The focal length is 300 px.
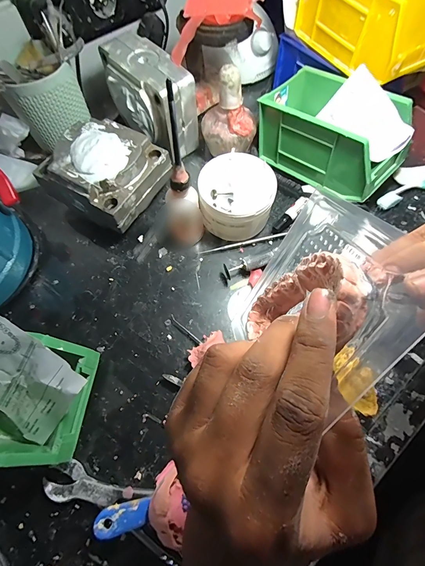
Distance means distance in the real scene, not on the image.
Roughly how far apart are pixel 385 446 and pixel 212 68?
1.848 ft

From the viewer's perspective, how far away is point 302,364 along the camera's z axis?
119 mm

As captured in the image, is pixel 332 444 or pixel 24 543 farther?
pixel 24 543

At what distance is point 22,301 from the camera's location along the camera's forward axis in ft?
1.183

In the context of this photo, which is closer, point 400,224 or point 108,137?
point 108,137

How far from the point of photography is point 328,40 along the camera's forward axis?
1.272ft

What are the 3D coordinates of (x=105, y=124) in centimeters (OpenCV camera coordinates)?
(-13.2, -19.6, 37.3)

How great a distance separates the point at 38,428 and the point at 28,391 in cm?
3.8

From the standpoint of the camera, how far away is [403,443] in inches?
11.67

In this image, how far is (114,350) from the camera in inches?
13.25

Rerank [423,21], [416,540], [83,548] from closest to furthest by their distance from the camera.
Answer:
1. [83,548]
2. [416,540]
3. [423,21]

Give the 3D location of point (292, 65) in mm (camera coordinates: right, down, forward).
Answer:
(118, -322, 444)

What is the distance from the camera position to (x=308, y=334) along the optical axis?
0.124 metres

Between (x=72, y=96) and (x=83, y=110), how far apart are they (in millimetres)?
28

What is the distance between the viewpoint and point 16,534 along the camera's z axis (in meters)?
0.270

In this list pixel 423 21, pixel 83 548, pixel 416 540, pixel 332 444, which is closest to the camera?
pixel 332 444

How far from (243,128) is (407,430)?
1.291ft

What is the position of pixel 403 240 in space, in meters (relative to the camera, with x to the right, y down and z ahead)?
(0.124, -0.028, 0.195)

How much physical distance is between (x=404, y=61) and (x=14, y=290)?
1.738ft

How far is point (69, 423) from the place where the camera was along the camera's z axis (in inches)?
10.92

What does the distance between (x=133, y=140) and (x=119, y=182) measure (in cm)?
5.7

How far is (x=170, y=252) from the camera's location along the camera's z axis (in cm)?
38.5

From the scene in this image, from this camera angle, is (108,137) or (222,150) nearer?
(108,137)
